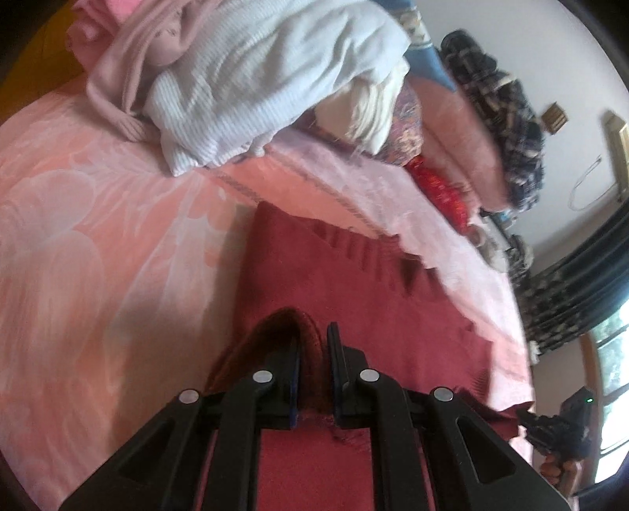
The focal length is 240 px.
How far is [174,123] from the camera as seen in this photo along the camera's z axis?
204 mm

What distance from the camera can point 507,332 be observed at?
1.769 ft

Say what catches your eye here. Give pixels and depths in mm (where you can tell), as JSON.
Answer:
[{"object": "dark red knit garment", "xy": [353, 283], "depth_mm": 272}, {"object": "pink floral blanket", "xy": [98, 236]}]

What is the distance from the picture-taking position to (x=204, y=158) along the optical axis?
0.236m

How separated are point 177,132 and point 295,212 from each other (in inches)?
7.03

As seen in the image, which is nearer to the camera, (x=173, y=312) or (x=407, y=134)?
(x=173, y=312)

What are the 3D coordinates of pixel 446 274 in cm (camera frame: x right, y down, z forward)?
(28.1, 1.6, 45.5)

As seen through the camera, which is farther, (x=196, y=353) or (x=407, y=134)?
(x=407, y=134)

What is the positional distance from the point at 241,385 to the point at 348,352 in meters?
0.046

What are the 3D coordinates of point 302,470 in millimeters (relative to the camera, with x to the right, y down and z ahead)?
(-9, 165, 143)

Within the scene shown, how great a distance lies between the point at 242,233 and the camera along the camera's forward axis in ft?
0.814

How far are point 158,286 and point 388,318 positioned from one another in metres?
0.250

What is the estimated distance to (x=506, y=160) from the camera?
544 millimetres

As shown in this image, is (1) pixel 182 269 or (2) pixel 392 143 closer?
(1) pixel 182 269

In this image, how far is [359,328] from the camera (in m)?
0.246

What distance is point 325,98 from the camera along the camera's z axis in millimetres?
288

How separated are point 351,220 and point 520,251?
7.255ft

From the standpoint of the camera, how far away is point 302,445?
0.155 metres
